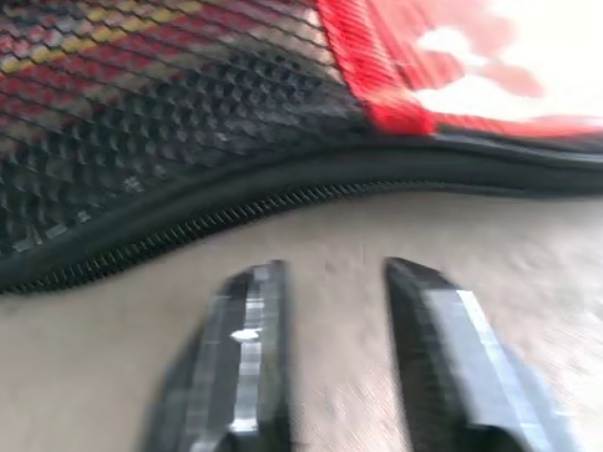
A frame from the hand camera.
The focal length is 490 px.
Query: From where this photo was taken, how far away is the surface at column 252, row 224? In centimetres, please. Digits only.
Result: 11.6
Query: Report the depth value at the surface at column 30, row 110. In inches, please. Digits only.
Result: 4.5
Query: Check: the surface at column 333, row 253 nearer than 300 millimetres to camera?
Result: yes
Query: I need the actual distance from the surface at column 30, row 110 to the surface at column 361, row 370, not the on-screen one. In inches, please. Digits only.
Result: 3.8
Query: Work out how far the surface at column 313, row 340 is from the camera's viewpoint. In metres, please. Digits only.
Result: 0.104
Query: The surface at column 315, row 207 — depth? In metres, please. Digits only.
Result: 0.117
